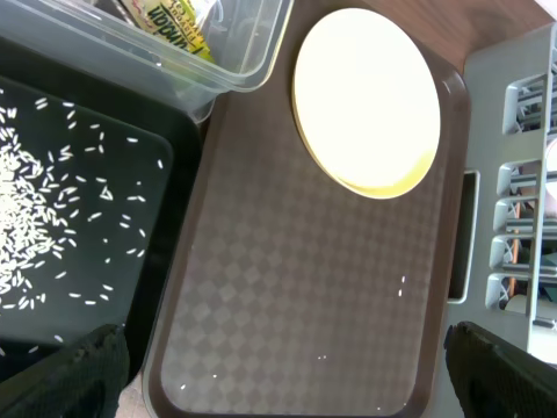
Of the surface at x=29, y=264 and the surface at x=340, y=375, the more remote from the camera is the surface at x=340, y=375.
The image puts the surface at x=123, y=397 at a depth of 26.2 centimeters.
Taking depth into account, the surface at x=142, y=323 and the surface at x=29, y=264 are 8.1 centimeters apart.
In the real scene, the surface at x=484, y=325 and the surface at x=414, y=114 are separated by 23.4 centimeters, point to point.
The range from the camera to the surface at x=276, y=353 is 32.2 centimeters.
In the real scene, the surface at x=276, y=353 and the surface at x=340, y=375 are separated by 7.4 centimeters, point to point.
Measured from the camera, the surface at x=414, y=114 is 40.7 centimeters away.
